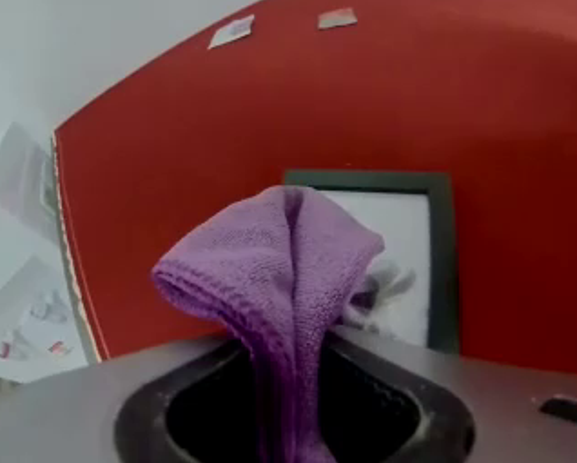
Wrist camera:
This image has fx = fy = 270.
> Camera-to-surface at column 518, row 287 range?
12.8 cm
> the cloth at column 280, row 269 or the surface at column 332, row 98 nearer to camera
the cloth at column 280, row 269
> What distance is the surface at column 233, row 97 from the camera at?
30.1 cm
> What distance separates the surface at column 253, row 11 from the camera?
50.0 cm
